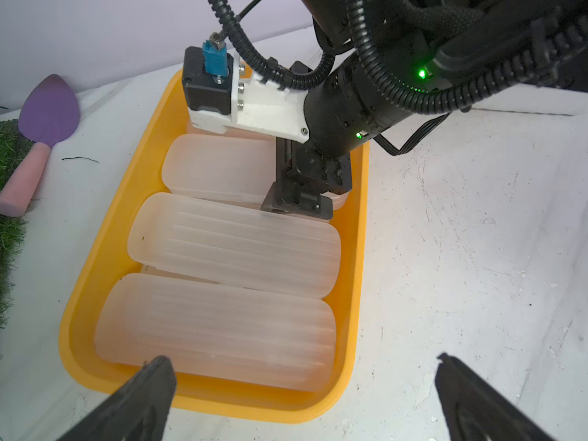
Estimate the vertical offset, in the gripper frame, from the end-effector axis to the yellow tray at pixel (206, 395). Down 0.123 meters
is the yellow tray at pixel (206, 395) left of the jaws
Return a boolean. True
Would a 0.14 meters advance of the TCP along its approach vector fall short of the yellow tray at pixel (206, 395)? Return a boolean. False
